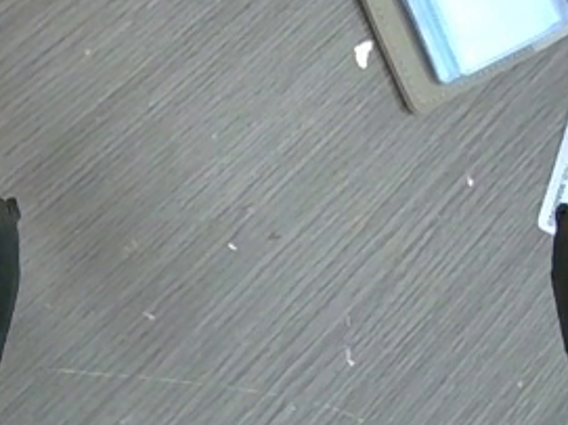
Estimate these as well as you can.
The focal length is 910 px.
At what distance from the camera does the surface at (443, 86) appear, in mm? A rough figure will do.
326 millimetres
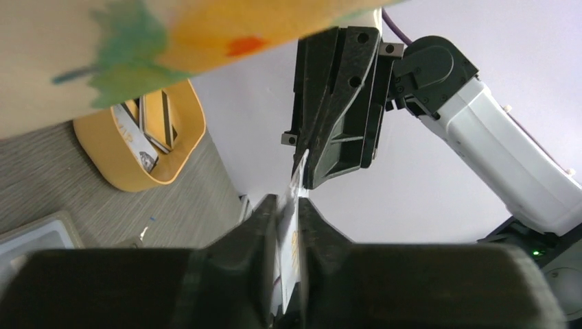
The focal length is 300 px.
At what distance from the camera does the surface at (483, 253) appear, in mm? A rough figure will do.
33 millimetres
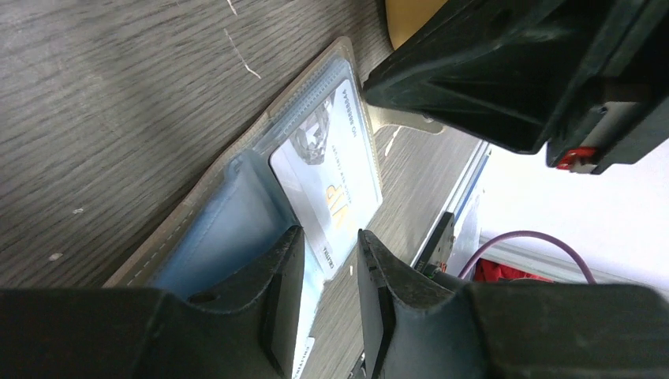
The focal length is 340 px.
At what distance from the camera does the surface at (267, 206) appear, in mm? A rough figure will do.
134 millimetres
